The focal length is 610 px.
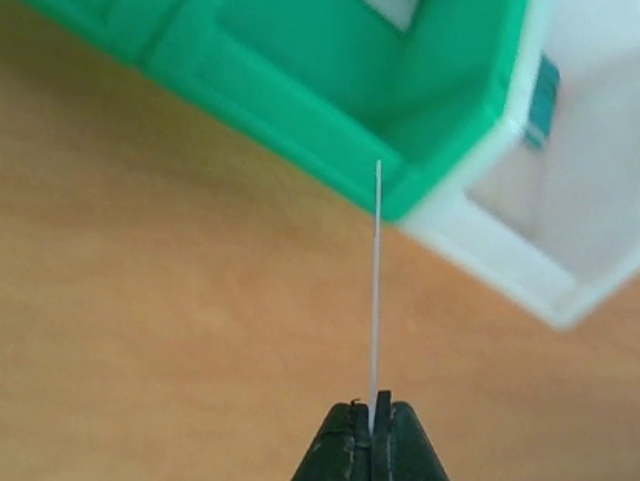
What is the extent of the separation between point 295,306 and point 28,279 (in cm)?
10.2

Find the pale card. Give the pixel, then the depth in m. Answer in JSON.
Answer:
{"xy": [373, 273], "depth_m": 0.285}

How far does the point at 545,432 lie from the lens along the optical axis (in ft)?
1.089

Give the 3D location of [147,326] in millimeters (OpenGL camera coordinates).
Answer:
(-63, -31, -228)

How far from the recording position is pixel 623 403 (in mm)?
376

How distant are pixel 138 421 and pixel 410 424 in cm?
16.2

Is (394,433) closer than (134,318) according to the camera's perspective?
Yes

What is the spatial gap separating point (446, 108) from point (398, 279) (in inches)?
3.44

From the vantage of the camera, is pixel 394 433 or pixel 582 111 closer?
pixel 394 433

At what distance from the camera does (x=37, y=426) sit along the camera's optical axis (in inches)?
8.07

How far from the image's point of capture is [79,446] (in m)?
0.210

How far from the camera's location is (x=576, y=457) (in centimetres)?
34.3

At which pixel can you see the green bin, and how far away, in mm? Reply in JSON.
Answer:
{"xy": [264, 114], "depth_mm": 228}

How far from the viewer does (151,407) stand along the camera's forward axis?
0.736ft

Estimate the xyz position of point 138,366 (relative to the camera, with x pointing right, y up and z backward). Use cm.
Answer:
(-6.5, -4.5, -22.4)

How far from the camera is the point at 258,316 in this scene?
0.252 m

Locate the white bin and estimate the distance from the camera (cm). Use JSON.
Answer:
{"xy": [602, 222], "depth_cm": 30.5}

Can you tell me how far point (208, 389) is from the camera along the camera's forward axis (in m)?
0.236

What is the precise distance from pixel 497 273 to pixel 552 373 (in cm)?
9.8
